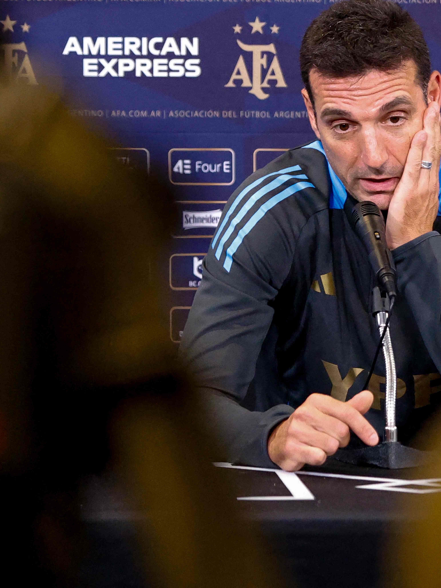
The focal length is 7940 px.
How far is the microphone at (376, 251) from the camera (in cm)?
1194.1
